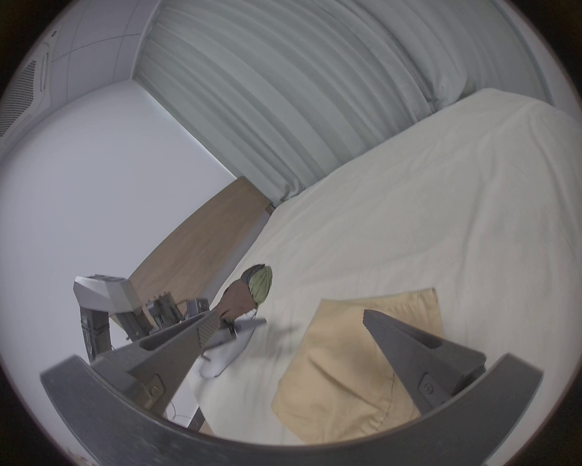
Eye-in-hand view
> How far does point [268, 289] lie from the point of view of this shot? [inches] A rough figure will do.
22in
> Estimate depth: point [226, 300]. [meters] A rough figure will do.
0.60m
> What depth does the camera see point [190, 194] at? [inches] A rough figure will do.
44in
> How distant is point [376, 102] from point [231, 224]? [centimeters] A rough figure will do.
134cm
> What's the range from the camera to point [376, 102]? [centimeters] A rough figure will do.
73cm
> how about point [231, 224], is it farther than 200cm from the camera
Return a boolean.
false
